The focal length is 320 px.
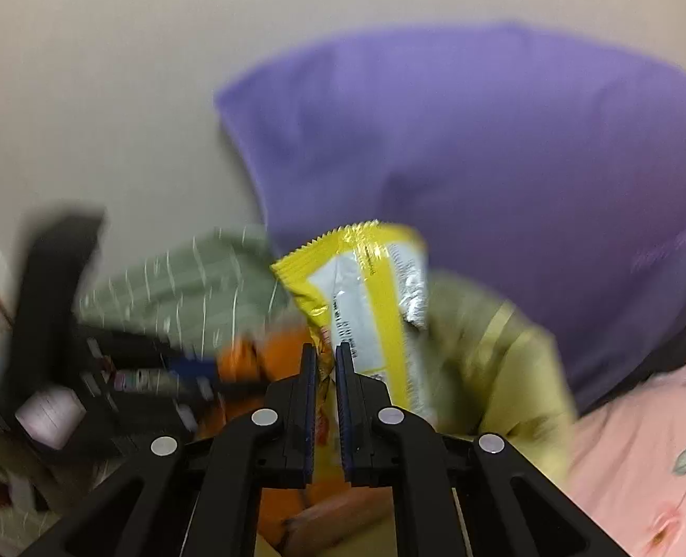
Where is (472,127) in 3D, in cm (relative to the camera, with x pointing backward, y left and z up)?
(-22.4, -10.5, 11.9)

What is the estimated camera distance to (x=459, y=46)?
0.770 feet

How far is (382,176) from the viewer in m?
0.24

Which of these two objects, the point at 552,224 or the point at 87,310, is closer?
the point at 552,224

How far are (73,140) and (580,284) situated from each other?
61.8 centimetres

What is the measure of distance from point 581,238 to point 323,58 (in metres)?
0.29

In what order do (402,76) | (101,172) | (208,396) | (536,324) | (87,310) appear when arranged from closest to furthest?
1. (208,396)
2. (402,76)
3. (536,324)
4. (101,172)
5. (87,310)

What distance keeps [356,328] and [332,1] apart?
1.058 ft

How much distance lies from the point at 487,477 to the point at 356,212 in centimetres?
22.4

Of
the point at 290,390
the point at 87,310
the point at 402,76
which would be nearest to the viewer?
the point at 290,390

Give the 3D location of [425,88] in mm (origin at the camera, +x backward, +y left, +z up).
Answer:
(-230, -71, 157)

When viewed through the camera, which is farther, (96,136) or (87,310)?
(87,310)

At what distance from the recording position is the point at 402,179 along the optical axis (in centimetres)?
23.7

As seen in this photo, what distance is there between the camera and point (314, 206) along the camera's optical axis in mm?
274

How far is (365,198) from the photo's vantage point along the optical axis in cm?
25.0

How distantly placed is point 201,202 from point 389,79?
0.845 feet

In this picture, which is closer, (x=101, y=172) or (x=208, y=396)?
(x=208, y=396)

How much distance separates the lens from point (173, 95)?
0.28 meters

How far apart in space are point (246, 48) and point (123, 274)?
1.174 ft

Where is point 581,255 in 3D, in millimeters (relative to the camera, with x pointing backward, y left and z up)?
(-253, -234, 21)

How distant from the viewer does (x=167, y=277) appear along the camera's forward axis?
0.38m

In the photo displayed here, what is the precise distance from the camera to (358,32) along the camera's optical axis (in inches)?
10.36

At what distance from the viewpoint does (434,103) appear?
0.23 metres
